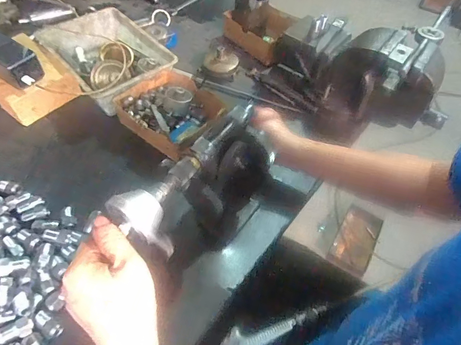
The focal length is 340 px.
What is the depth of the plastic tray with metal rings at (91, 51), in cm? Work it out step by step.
Edge pixels: (35, 32), (113, 115)
Real span ≈ 22.9 cm
Span in the image = √((113 - 35)² + (115 - 32)²) = 114 px
Depth = focal length × real span / span in the image = 340 × 22.9 / 114 = 68.3 cm
